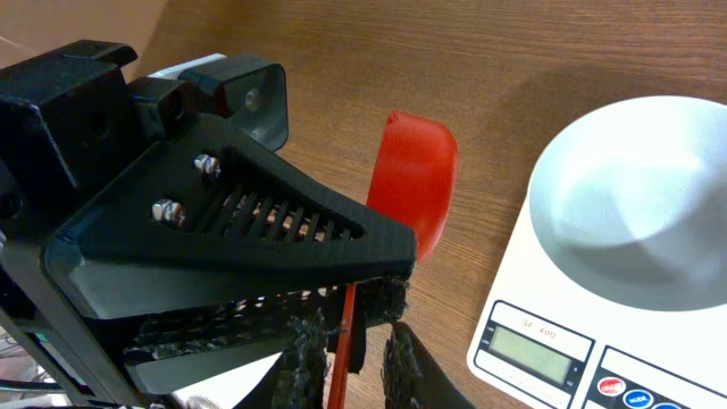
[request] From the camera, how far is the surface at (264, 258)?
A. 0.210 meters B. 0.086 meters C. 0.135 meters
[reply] B
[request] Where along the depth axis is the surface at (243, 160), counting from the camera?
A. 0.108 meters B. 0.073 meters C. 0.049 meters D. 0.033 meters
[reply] A
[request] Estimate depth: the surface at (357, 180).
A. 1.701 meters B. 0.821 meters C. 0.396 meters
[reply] C
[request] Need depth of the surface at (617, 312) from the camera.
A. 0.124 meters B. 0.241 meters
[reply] B
